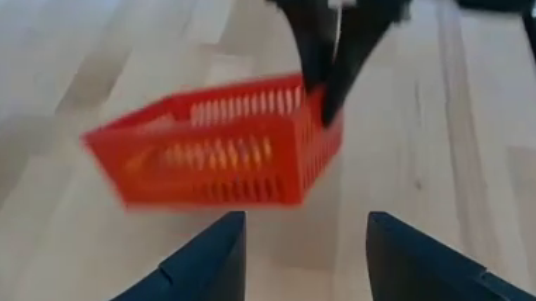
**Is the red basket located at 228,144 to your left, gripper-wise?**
Yes

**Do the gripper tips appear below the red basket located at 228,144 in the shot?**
Yes.

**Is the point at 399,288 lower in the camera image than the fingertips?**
Yes.

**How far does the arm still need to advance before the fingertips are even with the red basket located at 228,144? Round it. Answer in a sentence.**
In the pointing direction, the distance still to close between the jaws and the red basket located at 228,144 is 0.14 metres.

